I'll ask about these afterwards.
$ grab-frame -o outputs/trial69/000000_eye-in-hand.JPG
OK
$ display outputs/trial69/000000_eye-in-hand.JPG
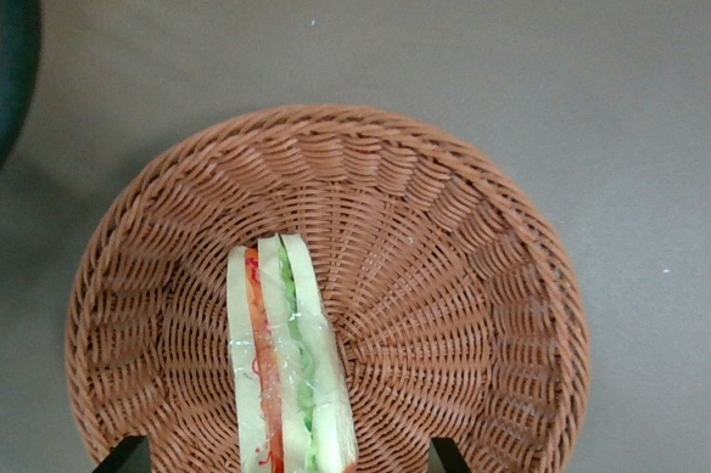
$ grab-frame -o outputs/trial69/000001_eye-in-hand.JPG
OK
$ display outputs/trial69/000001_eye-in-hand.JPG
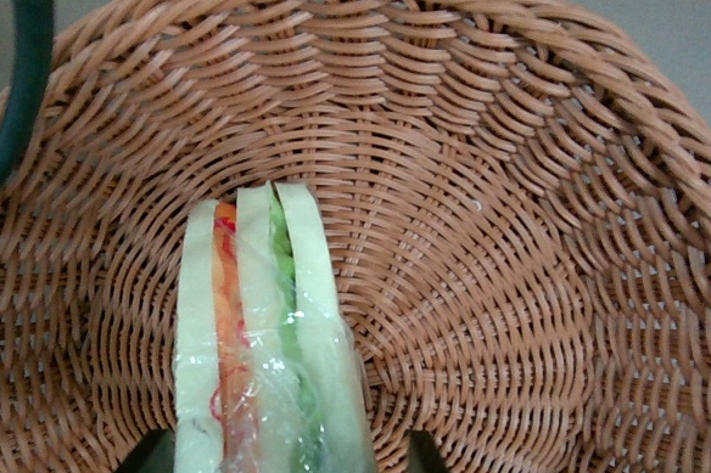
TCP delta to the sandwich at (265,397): 5 millimeters left / 30 millimeters up / 32 millimeters back
